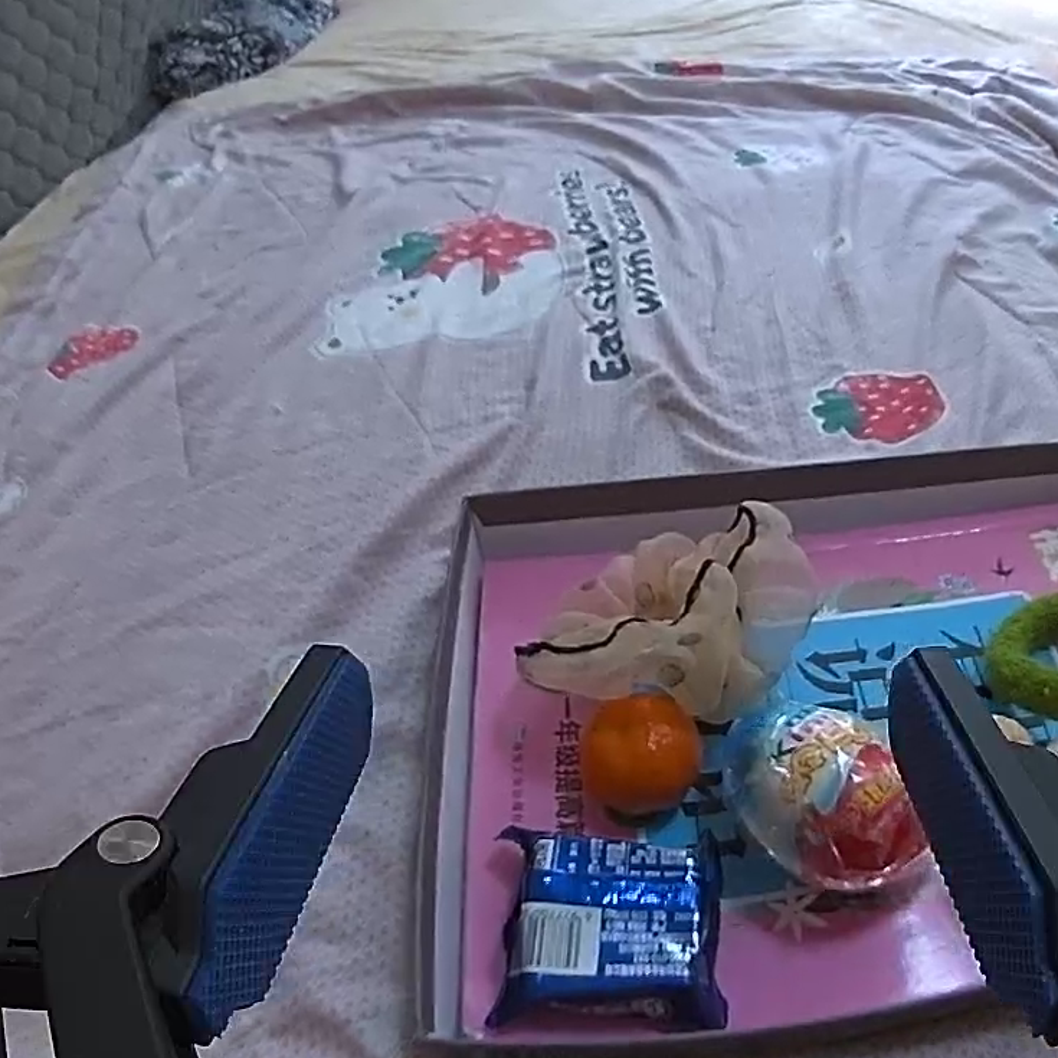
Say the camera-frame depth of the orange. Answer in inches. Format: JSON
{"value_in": 11}
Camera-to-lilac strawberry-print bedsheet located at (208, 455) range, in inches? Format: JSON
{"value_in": 17}
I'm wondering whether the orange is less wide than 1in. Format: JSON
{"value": false}
